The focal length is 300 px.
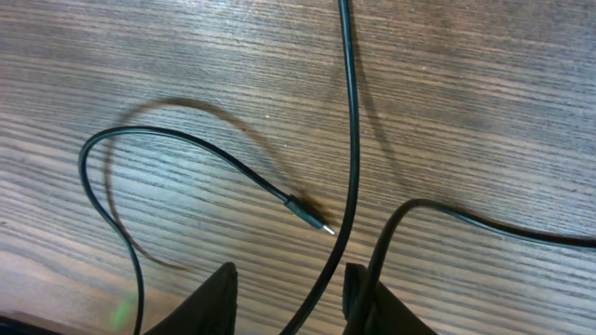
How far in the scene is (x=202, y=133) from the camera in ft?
0.468

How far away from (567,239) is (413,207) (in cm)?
6.5

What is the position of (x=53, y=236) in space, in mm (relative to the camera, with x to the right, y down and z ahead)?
(-170, 49, 210)

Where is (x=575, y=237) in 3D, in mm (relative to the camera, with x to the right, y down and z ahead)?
(120, 30, 128)

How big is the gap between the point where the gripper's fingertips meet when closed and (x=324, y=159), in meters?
0.057

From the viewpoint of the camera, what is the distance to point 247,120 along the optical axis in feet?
0.441

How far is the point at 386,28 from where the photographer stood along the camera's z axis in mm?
106

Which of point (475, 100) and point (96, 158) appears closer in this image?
point (475, 100)

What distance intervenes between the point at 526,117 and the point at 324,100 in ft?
0.245

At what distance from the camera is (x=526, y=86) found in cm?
10.5

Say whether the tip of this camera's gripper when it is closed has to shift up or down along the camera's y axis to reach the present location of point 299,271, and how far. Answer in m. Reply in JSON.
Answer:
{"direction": "down", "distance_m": 0.025}

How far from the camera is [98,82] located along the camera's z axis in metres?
0.141

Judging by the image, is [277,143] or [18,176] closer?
[277,143]

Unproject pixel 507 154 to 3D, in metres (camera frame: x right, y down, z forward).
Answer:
(0.083, -0.005, 0.118)

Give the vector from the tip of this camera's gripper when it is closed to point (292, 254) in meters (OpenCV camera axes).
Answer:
(-0.001, 0.014, 0.074)

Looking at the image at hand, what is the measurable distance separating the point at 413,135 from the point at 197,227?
0.126 metres

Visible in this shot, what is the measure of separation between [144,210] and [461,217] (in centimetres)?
16.8

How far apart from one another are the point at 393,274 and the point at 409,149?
7.4cm

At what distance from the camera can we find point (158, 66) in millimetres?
131

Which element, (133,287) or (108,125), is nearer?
(108,125)

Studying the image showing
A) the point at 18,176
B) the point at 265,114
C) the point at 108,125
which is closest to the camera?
the point at 265,114

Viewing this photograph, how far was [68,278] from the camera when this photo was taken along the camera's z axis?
0.233 m

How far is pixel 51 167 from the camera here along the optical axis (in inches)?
6.93

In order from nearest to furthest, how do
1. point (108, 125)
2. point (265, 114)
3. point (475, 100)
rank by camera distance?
point (475, 100), point (265, 114), point (108, 125)

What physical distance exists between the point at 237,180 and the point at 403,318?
107 millimetres

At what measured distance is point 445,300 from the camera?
0.161 meters

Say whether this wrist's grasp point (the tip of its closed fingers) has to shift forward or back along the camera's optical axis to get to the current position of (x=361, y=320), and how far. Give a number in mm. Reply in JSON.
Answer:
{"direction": "back", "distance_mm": 23}
